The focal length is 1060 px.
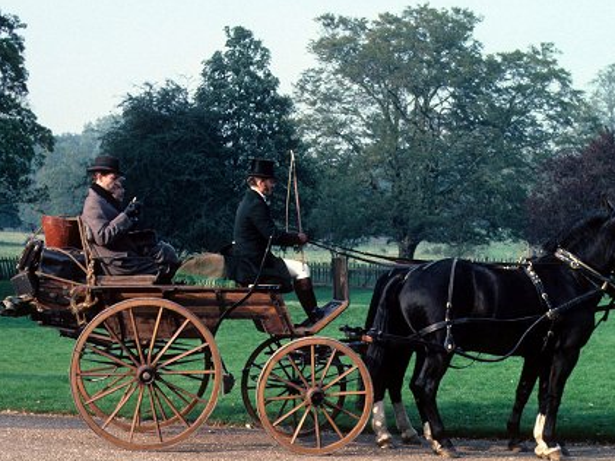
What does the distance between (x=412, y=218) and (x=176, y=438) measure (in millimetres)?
45611

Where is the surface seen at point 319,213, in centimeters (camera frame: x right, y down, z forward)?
(58, -84, 5290)

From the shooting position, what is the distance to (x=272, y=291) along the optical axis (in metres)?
10.3

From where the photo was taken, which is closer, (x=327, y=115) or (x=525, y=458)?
(x=525, y=458)

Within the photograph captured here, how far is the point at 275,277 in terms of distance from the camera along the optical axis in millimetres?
10395

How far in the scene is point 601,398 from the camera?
46.1 ft

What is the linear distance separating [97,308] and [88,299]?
0.94 ft

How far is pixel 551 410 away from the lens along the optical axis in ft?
33.5

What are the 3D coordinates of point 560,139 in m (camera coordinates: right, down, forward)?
(14.38, -5.20, 60.03)

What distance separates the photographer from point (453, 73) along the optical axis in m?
58.5

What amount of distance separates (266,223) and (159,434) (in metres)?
2.23

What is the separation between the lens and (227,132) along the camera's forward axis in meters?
46.4

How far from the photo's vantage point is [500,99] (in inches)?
2365

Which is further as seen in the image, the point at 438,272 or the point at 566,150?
the point at 566,150

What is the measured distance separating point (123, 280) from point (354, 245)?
48416mm

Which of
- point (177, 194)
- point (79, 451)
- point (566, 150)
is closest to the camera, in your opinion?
point (79, 451)

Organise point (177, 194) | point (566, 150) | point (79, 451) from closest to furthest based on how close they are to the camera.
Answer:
point (79, 451), point (177, 194), point (566, 150)

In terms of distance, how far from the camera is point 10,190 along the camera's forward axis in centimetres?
3944

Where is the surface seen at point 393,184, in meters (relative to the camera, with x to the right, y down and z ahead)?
(4.66, -2.49, 57.17)

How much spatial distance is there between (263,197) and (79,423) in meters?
3.51

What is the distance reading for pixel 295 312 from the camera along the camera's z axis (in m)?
27.4

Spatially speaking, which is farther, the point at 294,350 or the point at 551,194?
the point at 551,194

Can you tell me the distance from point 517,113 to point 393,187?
8.67 meters
